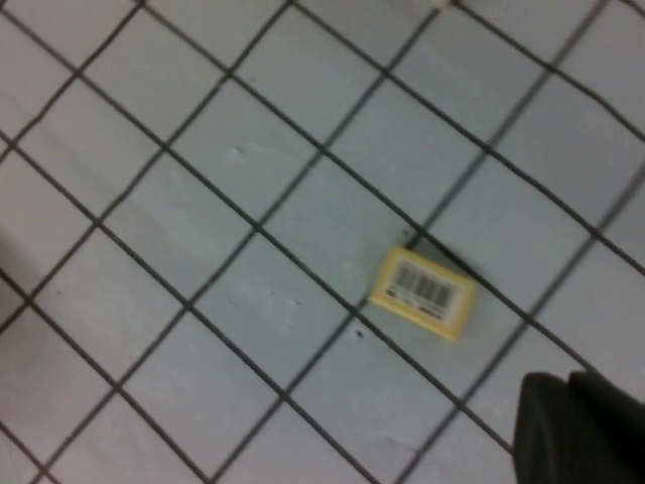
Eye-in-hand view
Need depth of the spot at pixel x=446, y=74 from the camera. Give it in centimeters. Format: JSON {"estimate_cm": 25.5}
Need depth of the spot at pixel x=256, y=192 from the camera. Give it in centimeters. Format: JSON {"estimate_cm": 25.1}
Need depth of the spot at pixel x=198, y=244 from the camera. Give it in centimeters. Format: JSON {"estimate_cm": 24.9}
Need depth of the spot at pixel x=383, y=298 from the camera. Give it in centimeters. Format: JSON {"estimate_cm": 23.9}
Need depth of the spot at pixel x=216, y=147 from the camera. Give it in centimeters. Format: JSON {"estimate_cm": 25.6}
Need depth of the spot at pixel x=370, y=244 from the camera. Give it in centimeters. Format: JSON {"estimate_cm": 24.5}
